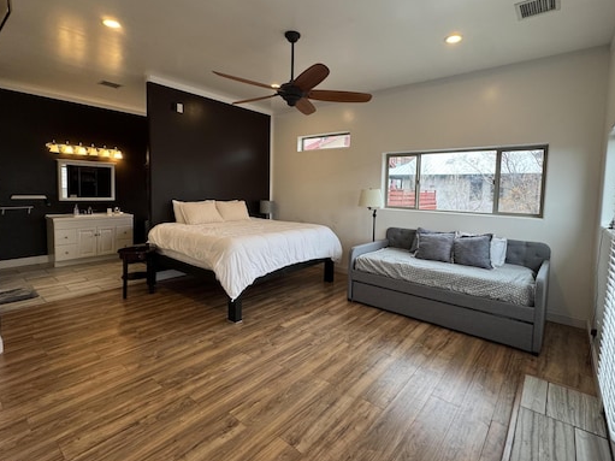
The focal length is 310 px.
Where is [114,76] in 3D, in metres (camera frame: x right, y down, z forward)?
(-2.81, -2.27, 4.42)

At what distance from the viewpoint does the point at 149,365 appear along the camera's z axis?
2.54m

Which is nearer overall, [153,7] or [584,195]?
[153,7]

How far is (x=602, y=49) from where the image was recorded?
2.89 m

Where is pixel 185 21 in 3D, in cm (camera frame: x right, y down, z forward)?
(-115, -200, 280)

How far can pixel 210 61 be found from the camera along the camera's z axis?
147 inches

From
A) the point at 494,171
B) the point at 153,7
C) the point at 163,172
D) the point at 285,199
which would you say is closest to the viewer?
the point at 153,7

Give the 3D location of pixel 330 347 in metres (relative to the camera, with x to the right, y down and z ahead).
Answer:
(0.21, 1.04, 2.84)

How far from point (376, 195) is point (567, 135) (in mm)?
2309

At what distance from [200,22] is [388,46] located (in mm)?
1919

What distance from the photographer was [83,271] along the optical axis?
5.17 meters

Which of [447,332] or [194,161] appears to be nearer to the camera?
[447,332]

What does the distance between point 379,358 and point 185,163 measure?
4.04m

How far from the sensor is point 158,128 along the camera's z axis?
14.7 feet

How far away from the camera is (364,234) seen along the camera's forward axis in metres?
5.05

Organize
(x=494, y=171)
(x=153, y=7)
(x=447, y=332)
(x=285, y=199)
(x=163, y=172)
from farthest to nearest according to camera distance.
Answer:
(x=285, y=199) → (x=163, y=172) → (x=494, y=171) → (x=447, y=332) → (x=153, y=7)

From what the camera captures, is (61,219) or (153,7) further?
(61,219)

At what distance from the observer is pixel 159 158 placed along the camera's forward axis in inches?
180

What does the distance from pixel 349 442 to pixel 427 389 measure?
0.79 m

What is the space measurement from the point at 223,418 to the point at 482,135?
13.2 feet

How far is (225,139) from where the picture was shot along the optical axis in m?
5.40

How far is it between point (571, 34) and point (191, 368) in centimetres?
454

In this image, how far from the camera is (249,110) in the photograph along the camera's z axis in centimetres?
569
